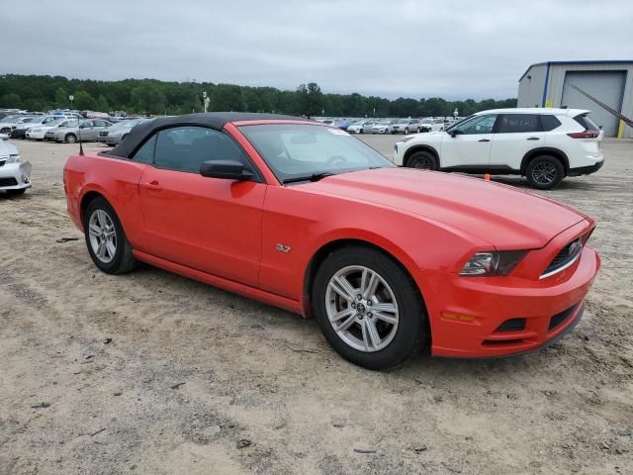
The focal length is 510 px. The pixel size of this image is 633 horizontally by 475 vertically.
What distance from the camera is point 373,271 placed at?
2.95 meters

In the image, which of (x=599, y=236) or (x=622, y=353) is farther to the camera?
(x=599, y=236)

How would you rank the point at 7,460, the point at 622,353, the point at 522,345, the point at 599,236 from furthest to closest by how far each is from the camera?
the point at 599,236, the point at 622,353, the point at 522,345, the point at 7,460

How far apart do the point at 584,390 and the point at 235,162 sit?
2556 mm

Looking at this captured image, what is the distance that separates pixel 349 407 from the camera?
2.74 m

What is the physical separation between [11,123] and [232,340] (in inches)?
1415

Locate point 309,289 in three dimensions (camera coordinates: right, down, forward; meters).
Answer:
(-0.05, 0.34, 3.33)

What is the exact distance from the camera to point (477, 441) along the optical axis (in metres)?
2.47

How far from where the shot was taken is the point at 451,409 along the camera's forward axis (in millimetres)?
2742

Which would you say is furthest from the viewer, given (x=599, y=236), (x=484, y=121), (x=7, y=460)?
(x=484, y=121)

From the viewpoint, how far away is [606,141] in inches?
1339

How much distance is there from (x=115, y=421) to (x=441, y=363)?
6.28 ft

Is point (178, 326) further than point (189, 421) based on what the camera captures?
Yes

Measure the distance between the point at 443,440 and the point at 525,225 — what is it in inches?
50.5

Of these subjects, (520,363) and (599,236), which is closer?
(520,363)

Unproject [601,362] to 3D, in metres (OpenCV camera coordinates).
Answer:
(1.80, 0.79, 3.23)

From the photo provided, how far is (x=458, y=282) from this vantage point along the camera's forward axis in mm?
2676

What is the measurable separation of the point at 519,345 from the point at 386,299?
30.2 inches

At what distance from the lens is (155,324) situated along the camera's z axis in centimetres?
379

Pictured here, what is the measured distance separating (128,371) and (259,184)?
1.45m

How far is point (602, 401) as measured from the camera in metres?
2.81

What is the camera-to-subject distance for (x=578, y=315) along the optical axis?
126 inches

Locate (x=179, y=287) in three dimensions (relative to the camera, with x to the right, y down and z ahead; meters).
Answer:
(-1.22, 0.44, 4.54)
